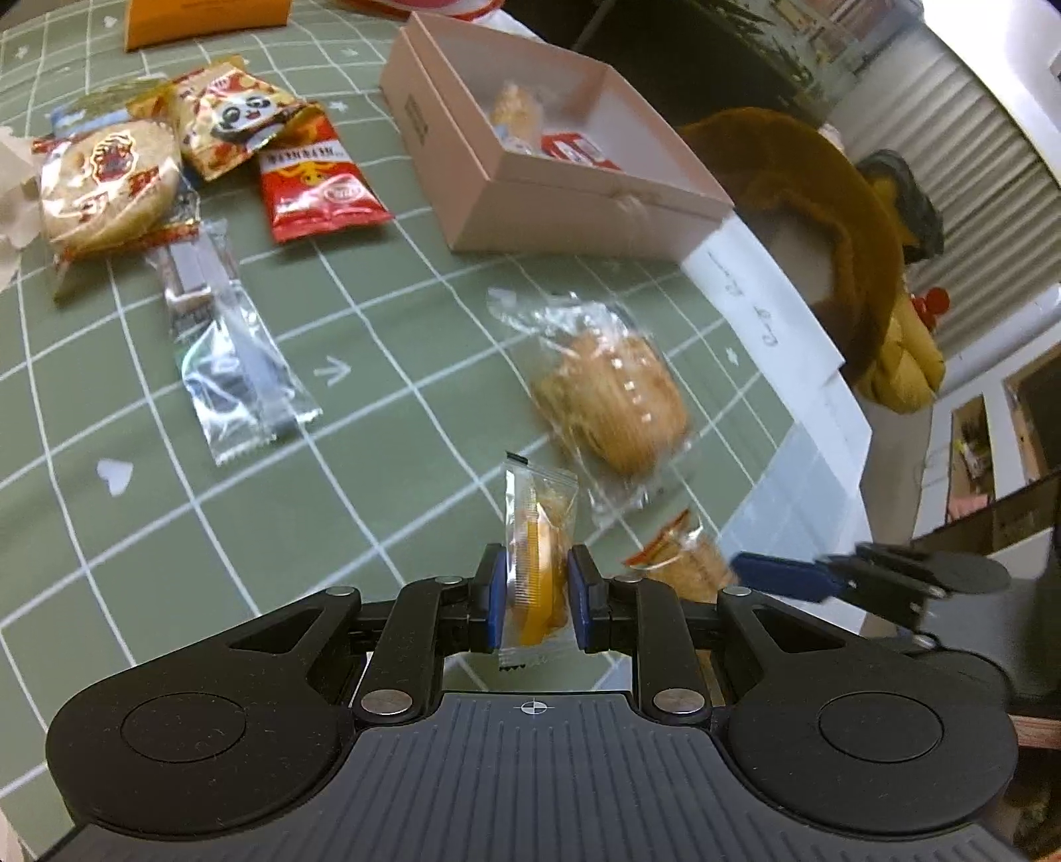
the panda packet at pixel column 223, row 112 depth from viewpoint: 18.2 centimetres.
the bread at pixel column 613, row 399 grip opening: 6.1 centimetres.
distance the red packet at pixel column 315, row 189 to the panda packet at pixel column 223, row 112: 7.6 centimetres.
